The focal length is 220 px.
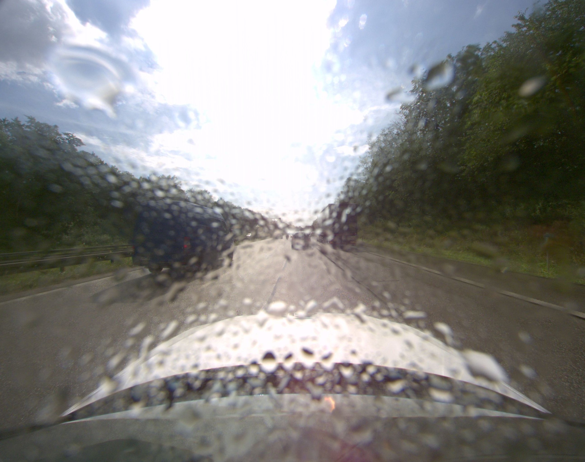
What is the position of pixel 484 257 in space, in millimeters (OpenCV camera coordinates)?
(10293, 1510, 11967)

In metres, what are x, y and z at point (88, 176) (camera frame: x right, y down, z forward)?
(-32.21, -8.10, 33.92)

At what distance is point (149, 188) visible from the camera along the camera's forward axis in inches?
1997

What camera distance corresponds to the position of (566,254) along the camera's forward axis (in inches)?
364

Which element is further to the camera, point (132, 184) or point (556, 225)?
point (132, 184)

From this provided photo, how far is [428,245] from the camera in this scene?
740 inches

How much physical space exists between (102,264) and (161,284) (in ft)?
14.2

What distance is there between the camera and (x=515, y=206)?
43.5 ft

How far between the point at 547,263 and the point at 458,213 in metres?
12.1

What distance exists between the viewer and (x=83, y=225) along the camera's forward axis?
33.1 metres

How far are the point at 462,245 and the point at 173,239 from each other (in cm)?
1736

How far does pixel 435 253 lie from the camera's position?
14.1 meters

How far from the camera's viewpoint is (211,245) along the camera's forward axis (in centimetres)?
918

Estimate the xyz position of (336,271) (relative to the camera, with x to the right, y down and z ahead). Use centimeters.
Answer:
(148, 154, 814)

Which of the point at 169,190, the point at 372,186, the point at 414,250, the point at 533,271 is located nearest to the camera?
the point at 533,271

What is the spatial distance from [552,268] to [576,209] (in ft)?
12.6

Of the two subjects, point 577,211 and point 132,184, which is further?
point 132,184

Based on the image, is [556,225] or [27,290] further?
[556,225]

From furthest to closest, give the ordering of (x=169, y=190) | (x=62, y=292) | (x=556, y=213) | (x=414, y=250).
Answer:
(x=169, y=190)
(x=414, y=250)
(x=556, y=213)
(x=62, y=292)

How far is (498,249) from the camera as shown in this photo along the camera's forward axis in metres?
12.2

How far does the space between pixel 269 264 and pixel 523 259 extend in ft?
39.7

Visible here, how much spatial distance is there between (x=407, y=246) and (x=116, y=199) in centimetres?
6172

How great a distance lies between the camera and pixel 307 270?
861 cm
